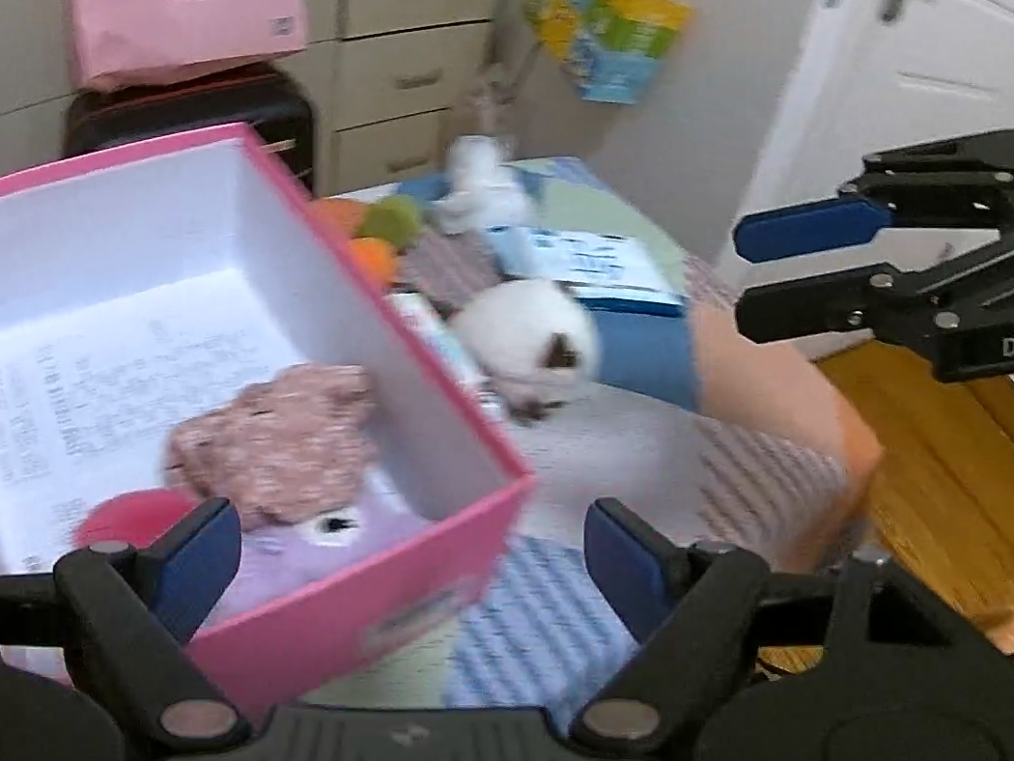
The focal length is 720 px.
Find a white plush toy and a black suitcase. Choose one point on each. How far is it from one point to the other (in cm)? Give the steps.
White plush toy: at (528, 332), depth ≈ 37.1 cm
Black suitcase: at (260, 97), depth ≈ 94.4 cm
Difference in the image plane ≈ 42.5 cm
Depth difference = 94.4 - 37.1 = 57.3 cm
Distance = √(difference in the image plane² + depth difference²) = √(42.5² + 57.3²) = 71.3 cm
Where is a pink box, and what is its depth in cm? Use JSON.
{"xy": [88, 301], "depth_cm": 42.4}
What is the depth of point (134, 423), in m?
0.370
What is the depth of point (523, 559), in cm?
34.2
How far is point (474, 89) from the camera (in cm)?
137.8
